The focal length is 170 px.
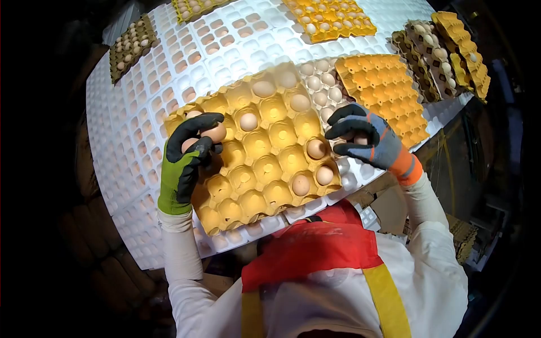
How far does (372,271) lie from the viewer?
0.513 feet

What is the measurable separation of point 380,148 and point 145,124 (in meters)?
0.693

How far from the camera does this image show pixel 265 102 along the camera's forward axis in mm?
324

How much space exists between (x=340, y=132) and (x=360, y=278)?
20.3 centimetres

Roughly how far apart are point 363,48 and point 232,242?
0.811 m

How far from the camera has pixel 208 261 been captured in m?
1.243

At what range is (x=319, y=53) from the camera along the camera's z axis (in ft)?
1.638

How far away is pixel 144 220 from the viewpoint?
0.511m

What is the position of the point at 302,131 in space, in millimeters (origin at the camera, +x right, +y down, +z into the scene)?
(62, -65, 337)

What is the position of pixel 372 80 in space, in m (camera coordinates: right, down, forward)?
(0.291, -0.241, 0.392)

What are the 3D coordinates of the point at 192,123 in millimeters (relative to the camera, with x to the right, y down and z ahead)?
(-105, -54, 210)

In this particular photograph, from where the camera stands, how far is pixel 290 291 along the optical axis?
0.169 m

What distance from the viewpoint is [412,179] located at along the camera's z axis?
20.1 centimetres

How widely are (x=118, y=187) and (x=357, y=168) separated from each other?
912 millimetres

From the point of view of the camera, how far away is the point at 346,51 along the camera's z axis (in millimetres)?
454

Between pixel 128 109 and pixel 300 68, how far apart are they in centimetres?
65.9

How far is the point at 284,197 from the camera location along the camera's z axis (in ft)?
1.095

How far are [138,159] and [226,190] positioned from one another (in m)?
0.422
